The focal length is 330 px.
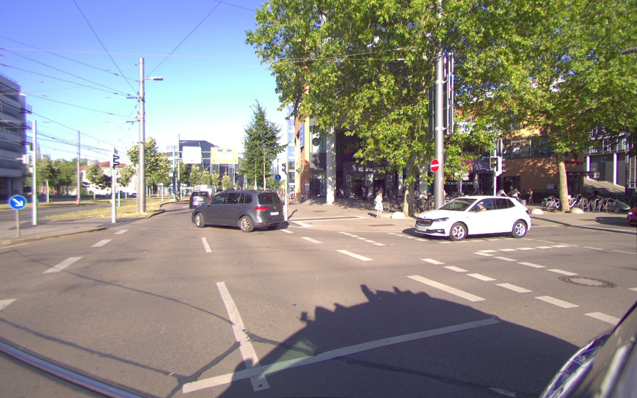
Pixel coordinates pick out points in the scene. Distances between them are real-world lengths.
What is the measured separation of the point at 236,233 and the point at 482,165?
5144 cm

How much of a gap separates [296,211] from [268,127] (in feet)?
21.2

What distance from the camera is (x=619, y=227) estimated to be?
45.6 feet

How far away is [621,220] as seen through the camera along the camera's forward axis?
16.9 meters

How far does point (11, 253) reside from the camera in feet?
25.1

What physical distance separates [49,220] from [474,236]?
17.9 m

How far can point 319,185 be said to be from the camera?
5290 cm

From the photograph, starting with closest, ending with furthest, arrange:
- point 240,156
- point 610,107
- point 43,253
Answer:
point 43,253 < point 610,107 < point 240,156

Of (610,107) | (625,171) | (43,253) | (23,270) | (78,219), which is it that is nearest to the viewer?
(23,270)

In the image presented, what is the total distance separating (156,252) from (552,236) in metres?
12.4

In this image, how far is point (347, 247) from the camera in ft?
29.1

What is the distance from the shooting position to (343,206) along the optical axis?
27895mm

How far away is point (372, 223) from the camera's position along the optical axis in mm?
15618

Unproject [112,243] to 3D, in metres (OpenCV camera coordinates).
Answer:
(-5.58, 1.28, 9.13)

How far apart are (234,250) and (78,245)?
4.26 meters

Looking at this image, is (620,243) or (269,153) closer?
(620,243)

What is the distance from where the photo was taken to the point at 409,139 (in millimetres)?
18022

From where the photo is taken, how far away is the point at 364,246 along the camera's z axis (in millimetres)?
8937

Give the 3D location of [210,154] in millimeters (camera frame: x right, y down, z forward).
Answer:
(-14418, -5461, 45984)

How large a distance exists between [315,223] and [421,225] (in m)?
5.58

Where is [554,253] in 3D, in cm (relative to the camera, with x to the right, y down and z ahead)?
(591, 137, 809)

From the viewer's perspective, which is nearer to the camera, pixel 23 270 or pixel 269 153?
pixel 23 270

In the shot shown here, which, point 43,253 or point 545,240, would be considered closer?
point 43,253
